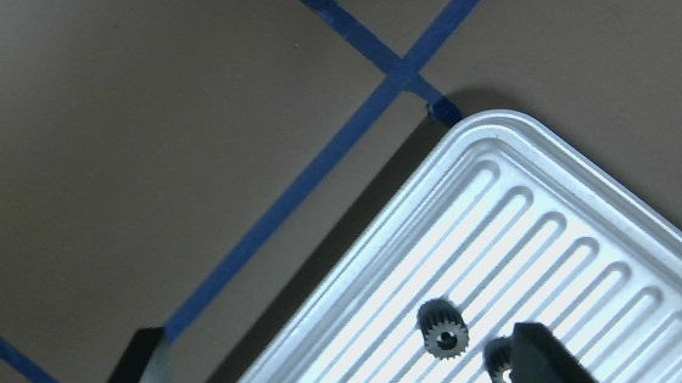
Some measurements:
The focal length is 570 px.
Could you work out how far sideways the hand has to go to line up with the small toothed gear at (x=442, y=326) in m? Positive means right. 0.057
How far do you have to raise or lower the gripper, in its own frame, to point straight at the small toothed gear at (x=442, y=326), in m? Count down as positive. 0.044
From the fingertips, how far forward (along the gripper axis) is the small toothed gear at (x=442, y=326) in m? 0.102
